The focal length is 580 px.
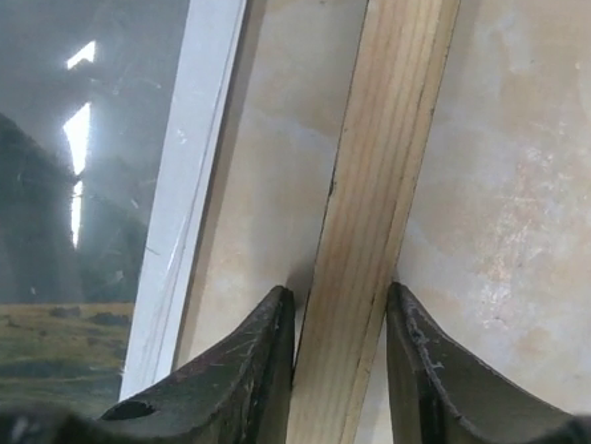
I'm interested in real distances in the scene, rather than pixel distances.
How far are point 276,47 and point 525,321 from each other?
9.4 centimetres

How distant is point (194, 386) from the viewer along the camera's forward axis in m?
0.086

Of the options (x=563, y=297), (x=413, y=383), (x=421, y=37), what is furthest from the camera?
(x=563, y=297)

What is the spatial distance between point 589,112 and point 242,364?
0.325ft

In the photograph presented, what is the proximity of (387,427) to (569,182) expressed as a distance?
0.083 meters

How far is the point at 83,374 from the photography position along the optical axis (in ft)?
0.529

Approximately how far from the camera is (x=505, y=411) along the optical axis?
0.070 meters

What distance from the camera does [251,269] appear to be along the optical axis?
0.494ft

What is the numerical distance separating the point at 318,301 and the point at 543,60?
3.06 inches

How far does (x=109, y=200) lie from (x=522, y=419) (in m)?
0.111

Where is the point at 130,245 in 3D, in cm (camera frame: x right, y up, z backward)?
(-4.1, -0.6, -14.9)

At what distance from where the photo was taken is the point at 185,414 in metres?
0.073

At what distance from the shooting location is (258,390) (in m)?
0.088

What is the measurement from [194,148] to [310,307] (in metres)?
0.047

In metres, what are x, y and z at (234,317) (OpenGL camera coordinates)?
(-0.016, -0.025, -0.155)

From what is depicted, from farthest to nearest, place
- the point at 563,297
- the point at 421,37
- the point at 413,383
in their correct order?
1. the point at 563,297
2. the point at 421,37
3. the point at 413,383

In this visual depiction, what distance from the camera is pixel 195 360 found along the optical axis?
97 mm

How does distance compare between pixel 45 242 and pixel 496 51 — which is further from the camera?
pixel 45 242

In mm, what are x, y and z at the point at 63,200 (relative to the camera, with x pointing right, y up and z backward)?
(-56, 5, -147)

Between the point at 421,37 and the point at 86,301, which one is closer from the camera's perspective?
the point at 421,37

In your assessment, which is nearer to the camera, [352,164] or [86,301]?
[352,164]

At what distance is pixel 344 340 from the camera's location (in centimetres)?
14.0

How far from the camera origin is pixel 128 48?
135 millimetres
